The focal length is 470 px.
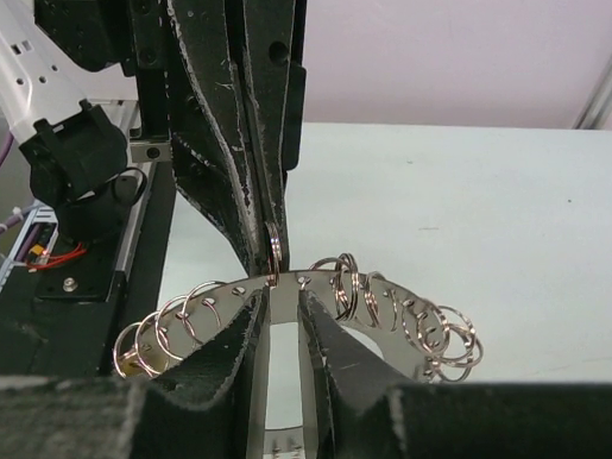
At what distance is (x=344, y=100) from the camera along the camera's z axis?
0.77m

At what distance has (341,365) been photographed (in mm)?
86

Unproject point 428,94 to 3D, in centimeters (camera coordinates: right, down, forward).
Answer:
(20.0, -22.1, 77.7)

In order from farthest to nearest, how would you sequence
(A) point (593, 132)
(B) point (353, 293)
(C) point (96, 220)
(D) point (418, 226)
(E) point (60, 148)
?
(A) point (593, 132) → (D) point (418, 226) → (C) point (96, 220) → (E) point (60, 148) → (B) point (353, 293)

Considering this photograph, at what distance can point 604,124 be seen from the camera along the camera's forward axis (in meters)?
0.80

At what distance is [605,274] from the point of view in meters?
0.54

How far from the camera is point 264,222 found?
6.43 inches

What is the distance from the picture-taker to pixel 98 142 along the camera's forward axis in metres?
0.43

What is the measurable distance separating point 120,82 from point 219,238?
0.37 meters

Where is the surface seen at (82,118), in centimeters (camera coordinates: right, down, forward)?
(-21.0, -10.5, 43.0)

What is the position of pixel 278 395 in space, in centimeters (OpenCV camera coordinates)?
(-2.4, 14.4, 39.9)

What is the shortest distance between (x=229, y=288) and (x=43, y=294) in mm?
375

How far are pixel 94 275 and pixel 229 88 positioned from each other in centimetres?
37.2

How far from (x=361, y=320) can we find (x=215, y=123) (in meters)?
0.09

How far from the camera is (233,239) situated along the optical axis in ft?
0.58

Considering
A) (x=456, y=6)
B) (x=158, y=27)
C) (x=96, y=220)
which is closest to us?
(x=158, y=27)

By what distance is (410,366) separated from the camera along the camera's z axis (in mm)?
169

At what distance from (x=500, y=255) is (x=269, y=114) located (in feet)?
1.50

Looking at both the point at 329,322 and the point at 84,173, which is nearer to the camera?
the point at 329,322

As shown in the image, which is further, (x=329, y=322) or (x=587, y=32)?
(x=587, y=32)

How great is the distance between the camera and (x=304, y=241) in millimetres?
543

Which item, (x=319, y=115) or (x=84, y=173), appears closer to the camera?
(x=84, y=173)

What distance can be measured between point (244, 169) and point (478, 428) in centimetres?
14.1
